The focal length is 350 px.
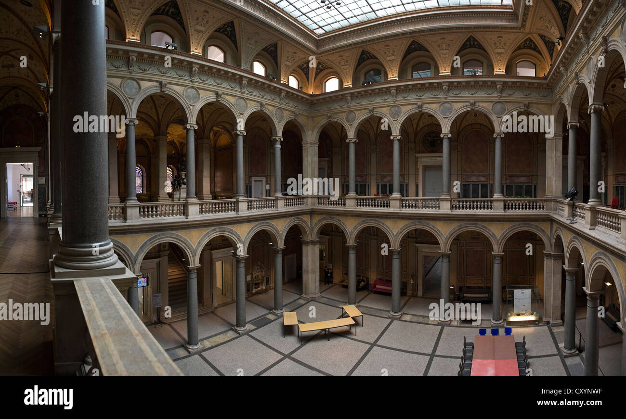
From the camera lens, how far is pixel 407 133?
22.6m

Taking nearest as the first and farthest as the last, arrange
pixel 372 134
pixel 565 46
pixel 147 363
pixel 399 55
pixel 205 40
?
pixel 147 363 → pixel 565 46 → pixel 205 40 → pixel 399 55 → pixel 372 134

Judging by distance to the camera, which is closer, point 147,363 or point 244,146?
point 147,363

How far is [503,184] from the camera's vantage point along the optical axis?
20891 millimetres

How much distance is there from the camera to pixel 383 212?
18922mm

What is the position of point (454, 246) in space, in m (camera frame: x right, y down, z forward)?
(8.87, 2.29, 21.70)

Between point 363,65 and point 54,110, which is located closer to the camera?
point 54,110

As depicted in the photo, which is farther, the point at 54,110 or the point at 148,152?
the point at 148,152

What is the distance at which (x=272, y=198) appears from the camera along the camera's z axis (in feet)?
62.6

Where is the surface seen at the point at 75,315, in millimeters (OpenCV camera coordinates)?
(-2836, 1273, 4148)

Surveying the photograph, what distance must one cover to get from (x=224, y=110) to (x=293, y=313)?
39.5 feet

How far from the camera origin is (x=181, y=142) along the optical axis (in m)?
25.5

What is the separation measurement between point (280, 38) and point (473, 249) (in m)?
16.7

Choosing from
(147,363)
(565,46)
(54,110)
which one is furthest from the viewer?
(565,46)

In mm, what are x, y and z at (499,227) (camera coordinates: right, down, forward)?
(9407, 900, 17531)

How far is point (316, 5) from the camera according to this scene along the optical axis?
17172 mm

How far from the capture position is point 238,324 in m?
16.9

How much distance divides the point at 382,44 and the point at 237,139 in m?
9.87

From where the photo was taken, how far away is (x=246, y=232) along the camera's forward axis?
1736 cm

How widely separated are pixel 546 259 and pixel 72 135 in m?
19.7

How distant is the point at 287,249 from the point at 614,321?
59.9 ft

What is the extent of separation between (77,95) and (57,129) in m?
7.01

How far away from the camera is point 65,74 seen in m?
4.44
